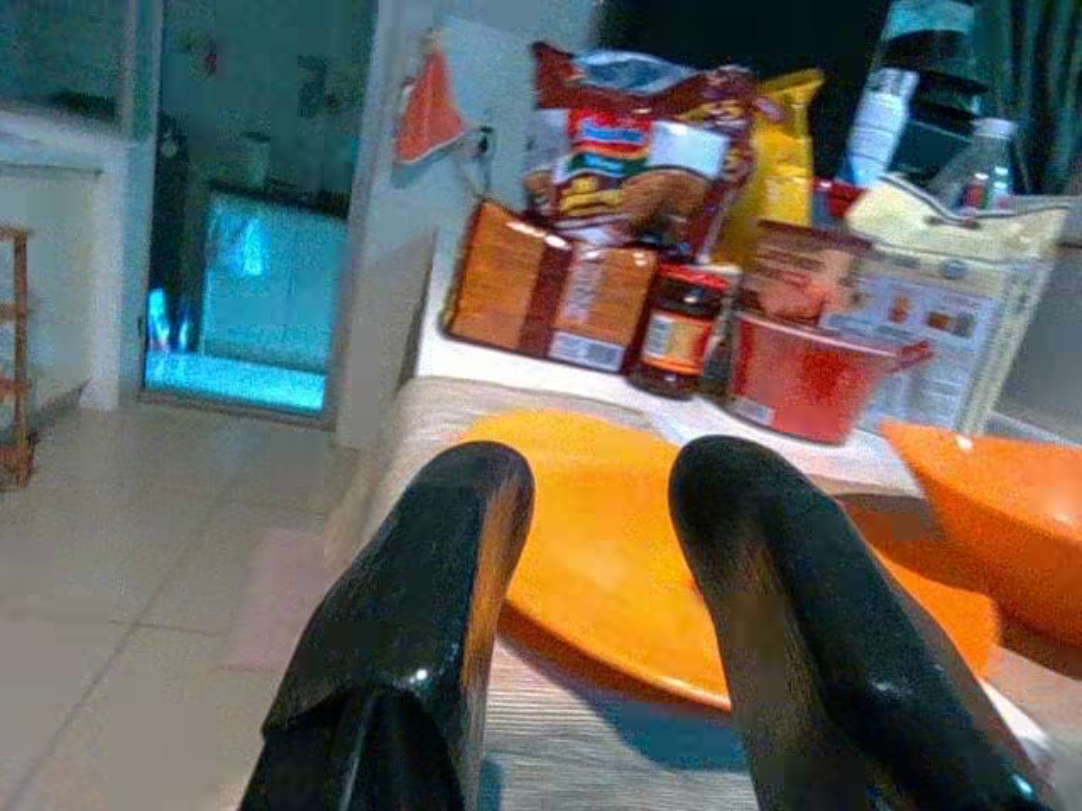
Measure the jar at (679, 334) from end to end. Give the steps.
Real span ≈ 11.1 cm
Endpoints: (665, 394), (697, 266)
Span in the image = √((697 − 665)² + (394 − 266)²) = 132 px
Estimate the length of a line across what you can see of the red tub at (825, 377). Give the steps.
Real span ≈ 8.0 cm
Endpoints: (816, 439), (833, 334)
Span in the image = √((833 − 816)² + (439 − 334)²) = 106 px
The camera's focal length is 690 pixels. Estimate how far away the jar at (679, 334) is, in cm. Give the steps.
Depth = focal length × real span / span in the image = 690 × 11.1 / 132 = 58.0 cm
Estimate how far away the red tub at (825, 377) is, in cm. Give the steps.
Depth = focal length × real span / span in the image = 690 × 8.0 / 106 = 52.1 cm
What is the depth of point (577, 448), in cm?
32.7
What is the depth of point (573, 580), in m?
0.237
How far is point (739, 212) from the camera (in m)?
0.598
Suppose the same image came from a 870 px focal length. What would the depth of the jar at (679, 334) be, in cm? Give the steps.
Depth = focal length × real span / span in the image = 870 × 11.1 / 132 = 73.2 cm
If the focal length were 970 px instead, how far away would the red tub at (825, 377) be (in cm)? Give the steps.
Depth = focal length × real span / span in the image = 970 × 8.0 / 106 = 73.2 cm
